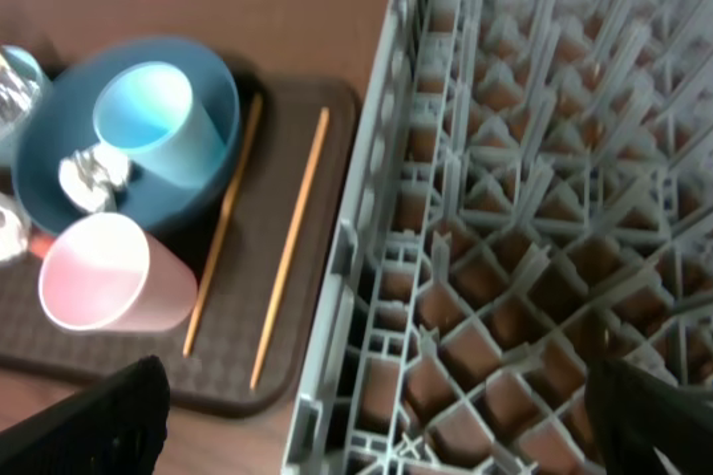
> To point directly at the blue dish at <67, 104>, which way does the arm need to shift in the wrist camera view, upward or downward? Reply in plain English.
From the wrist cam's viewpoint, getting the tool on the blue dish at <67, 104> means going up.
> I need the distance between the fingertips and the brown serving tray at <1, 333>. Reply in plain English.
Distance from the claw tips to the brown serving tray at <1, 333> is estimated at 40.9 centimetres.
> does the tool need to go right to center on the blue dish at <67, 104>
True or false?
False
